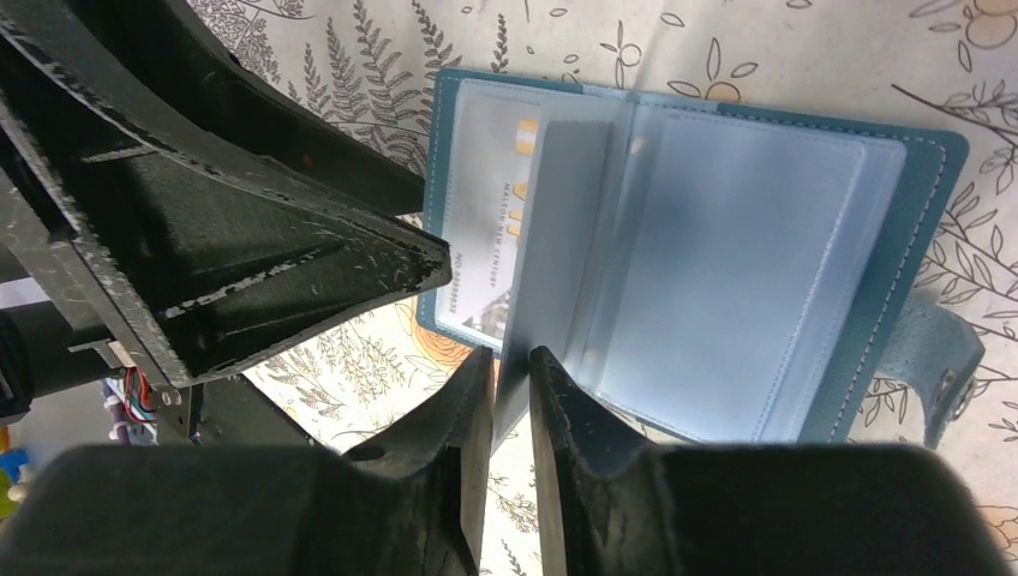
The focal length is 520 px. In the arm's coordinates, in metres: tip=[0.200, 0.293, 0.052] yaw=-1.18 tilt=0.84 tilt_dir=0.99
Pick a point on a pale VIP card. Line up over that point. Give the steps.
Pale VIP card: pixel (496, 123)
Spot straight below the gripper: (558, 333)
Offset right in the picture ~ -0.026 m
Offset up in the picture ~ 0.069 m
Picture right, in the arm's axes = (cos(yaw), sin(yaw)) = (cos(-1.18), sin(-1.18)) = (0.381, -0.925)
Picture up, in the arm's axes = (-sin(yaw), cos(yaw)) = (0.925, 0.381)
Move = offset right * picture right + offset up * picture up = -0.026 * (0.381, -0.925) + 0.069 * (0.925, 0.381) = (0.054, 0.050) m
Target = tip + move = (0.200, 0.293) + (0.054, 0.050) = (0.254, 0.343) m
Length of the move = sqrt(0.054**2 + 0.050**2) = 0.074 m
Lined up already (within 0.02 m)? 0.074 >= 0.02, so no
